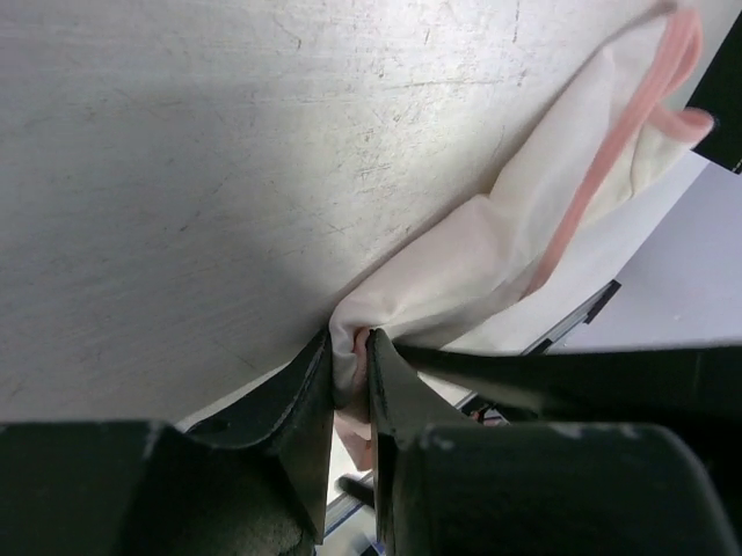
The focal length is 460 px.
(1) how much to nudge the hand left or right for the pink edging at (678,52)
In cm, please.
Solution: 12.2 cm to the right
(2) Give the along-axis distance from the fingertip plane to the pink edging at (678,52). In cm, please.
Solution: 9.7 cm
